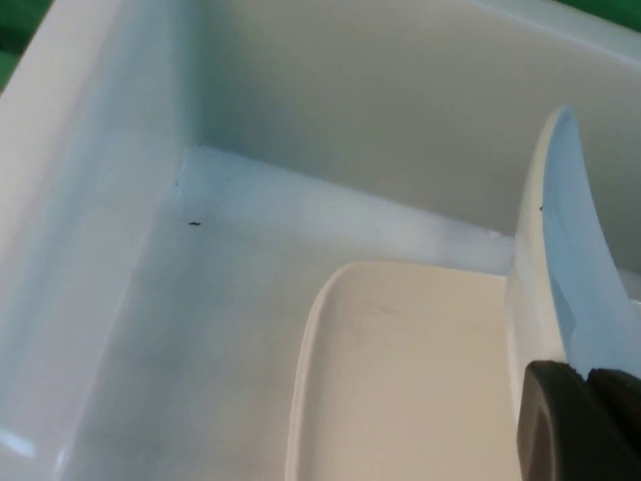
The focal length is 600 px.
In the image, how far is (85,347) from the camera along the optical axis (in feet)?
0.922

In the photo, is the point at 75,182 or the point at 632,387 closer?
the point at 632,387

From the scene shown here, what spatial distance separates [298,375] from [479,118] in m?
0.156

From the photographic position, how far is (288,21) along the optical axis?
0.275 metres

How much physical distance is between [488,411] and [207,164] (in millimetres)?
203

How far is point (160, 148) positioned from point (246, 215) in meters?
0.057

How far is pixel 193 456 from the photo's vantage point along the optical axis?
27.6 centimetres

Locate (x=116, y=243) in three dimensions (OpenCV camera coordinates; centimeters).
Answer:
(-9.8, 0.2, 29.7)

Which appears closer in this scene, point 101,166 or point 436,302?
point 101,166

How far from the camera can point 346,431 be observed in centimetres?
27.1

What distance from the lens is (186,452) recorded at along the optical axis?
0.276 m

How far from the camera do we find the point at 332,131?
0.329 m

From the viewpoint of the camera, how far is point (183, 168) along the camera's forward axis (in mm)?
345

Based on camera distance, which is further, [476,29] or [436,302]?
[436,302]

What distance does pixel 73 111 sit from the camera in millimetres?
203

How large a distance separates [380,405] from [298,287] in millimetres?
81

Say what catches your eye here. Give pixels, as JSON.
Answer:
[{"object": "large white plate", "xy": [560, 267]}]

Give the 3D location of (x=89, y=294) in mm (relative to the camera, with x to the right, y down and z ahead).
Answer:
(-100, 23, 269)
